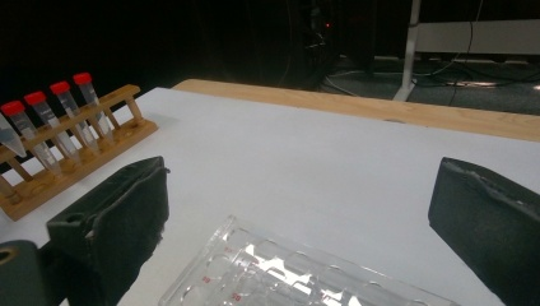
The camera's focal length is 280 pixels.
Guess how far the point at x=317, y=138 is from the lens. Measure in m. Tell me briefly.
I'd say 0.399 m.
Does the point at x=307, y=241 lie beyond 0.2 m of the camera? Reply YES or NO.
YES
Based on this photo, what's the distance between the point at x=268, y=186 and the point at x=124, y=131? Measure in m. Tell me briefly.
Straight line: 0.312 m.
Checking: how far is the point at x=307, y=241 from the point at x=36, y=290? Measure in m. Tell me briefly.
It comes to 0.243 m.
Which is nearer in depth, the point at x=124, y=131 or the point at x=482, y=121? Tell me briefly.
The point at x=482, y=121, by the look of it.
